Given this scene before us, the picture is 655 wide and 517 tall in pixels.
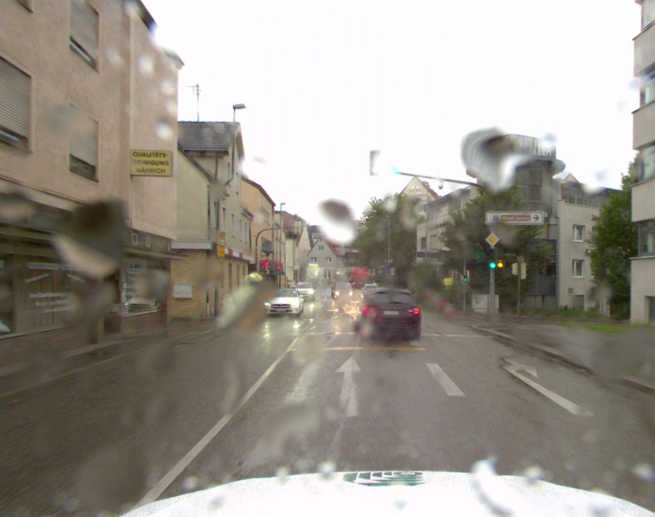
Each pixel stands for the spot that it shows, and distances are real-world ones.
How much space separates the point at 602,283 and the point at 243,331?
18539mm

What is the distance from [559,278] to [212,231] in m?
31.5

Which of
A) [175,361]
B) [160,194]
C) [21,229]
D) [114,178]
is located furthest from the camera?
[160,194]

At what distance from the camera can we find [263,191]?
44.7 meters

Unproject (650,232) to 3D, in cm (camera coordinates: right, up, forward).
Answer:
(1280, 102, 1826)

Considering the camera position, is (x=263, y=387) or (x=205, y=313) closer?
(x=263, y=387)

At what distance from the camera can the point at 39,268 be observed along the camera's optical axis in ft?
35.6

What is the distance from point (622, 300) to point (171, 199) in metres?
21.7

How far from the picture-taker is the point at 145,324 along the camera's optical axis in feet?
54.5

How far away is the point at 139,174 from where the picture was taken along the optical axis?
15130mm

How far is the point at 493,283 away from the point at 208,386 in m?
32.9

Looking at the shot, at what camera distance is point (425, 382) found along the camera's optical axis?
7.50 m

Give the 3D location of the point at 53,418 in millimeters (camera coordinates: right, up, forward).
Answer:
(-3245, -1916, 6157)

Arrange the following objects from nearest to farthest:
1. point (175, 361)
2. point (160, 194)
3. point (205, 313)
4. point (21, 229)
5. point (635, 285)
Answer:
point (21, 229), point (175, 361), point (160, 194), point (635, 285), point (205, 313)

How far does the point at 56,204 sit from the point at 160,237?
6728mm

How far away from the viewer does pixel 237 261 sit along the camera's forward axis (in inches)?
1247

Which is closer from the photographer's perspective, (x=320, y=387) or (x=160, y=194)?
(x=320, y=387)

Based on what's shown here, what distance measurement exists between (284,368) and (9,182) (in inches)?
229

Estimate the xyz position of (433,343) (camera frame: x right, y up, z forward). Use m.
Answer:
(2.93, -2.30, 13.04)

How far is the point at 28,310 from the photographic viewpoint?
11.5 m

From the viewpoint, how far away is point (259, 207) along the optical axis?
42.9 m

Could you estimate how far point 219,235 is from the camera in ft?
78.2

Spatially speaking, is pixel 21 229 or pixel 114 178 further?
pixel 114 178
